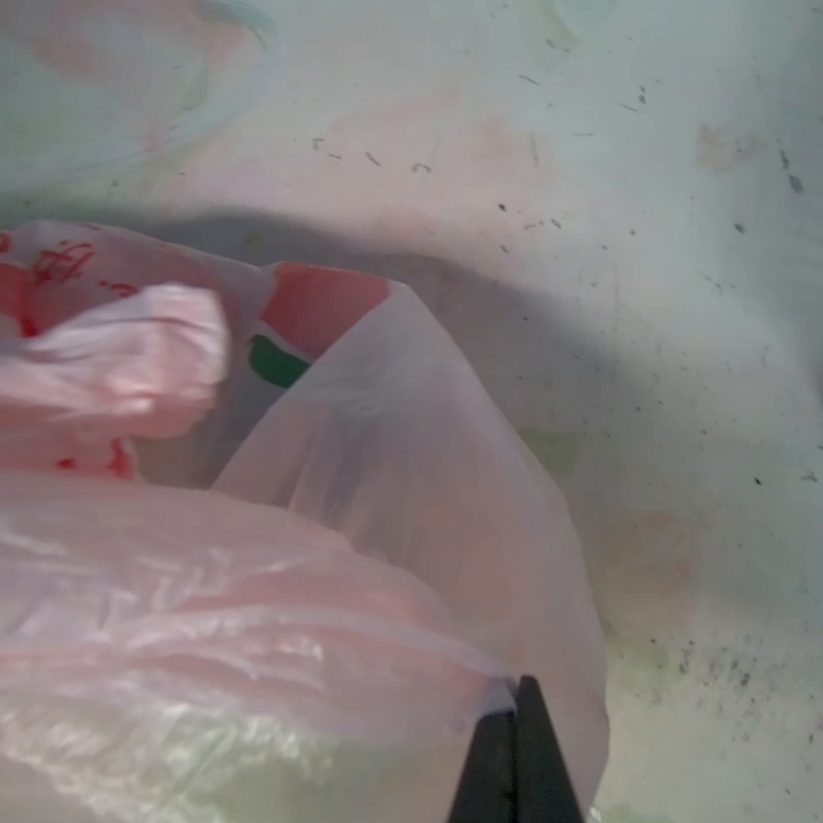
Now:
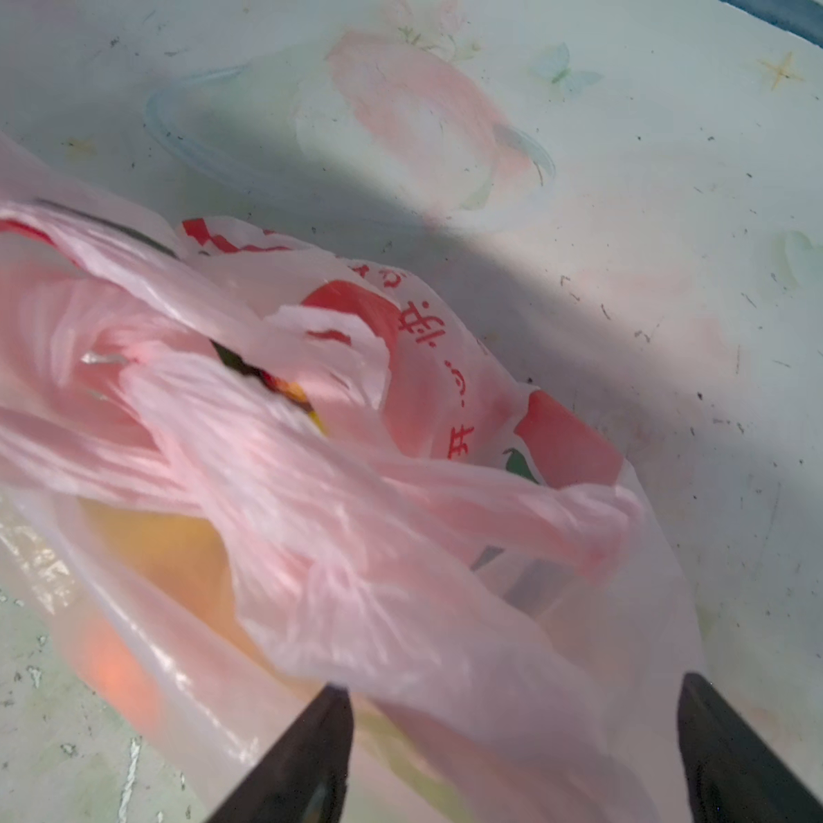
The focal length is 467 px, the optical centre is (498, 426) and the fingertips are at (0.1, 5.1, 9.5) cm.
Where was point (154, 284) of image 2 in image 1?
out of view
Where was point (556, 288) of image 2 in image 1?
[311, 155]
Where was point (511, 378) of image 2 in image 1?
[246, 266]
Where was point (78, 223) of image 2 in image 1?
out of view
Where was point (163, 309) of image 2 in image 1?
out of view
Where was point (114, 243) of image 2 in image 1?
out of view
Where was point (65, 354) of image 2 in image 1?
out of view
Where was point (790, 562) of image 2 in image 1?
[648, 345]
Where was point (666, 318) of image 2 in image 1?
[443, 138]
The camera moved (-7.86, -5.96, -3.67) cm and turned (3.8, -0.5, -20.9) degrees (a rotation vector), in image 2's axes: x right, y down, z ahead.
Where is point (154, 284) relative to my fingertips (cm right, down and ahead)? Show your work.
In image 1: out of view, so can't triangulate
Depth by eye ≈ 11.4 cm
Right of the camera ≈ -8.4 cm
Down from the camera ≈ -3.2 cm
Offset = (right, down, depth) - fingertips = (-8.4, -3.2, 11.4) - (0.1, 5.1, 9.5) = (-8.5, -8.3, 1.9) cm
Between the fingers? no
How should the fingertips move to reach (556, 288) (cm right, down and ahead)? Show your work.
In image 1: (311, 155)
Lens distortion: small
Corrected for the turn = (311, 155) rotated by (-3.8, 0.5, 20.9) degrees = (422, 150)
Disparity in y = 150 - 288 = -138 px
Pixels from centre = 150 - 426 = -276 px
Depth = (focal length · move down - pixels from centre · move ahead) / disparity = (467 · (-5.96) - (-276) · (-3.67)) / (-138) = (-2783.32 - 1012.92) / (-138) = -3796.24 / (-138) = 27.5 cm
Right of the camera ≈ 3.4 cm
Down from the camera ≈ -7.6 cm
Offset = (right, down, depth) - fingertips = (3.4, -7.6, 27.5) - (0.1, 5.1, 9.5) = (3.3, -12.7, 18.0) cm
Between the fingers? no
